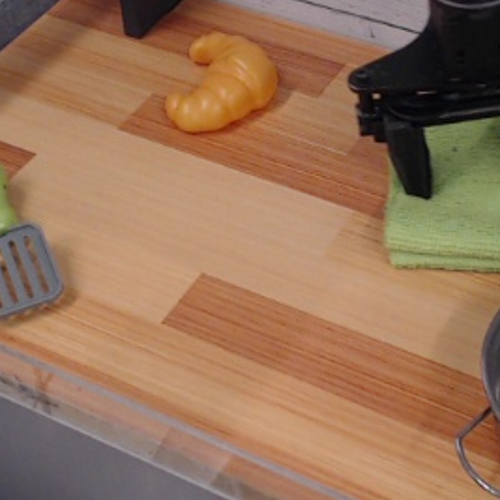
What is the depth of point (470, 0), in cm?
40.5
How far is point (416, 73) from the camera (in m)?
0.451
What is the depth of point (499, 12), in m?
0.421
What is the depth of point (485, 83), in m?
0.443
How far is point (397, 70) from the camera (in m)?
0.454
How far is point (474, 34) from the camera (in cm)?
42.7
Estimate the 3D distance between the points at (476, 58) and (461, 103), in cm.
3.1
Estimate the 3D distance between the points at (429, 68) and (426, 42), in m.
0.016
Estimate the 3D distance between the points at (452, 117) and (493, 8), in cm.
6.7
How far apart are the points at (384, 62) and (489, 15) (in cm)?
5.4
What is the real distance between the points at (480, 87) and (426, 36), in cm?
3.8
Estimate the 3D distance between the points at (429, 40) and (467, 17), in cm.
4.5
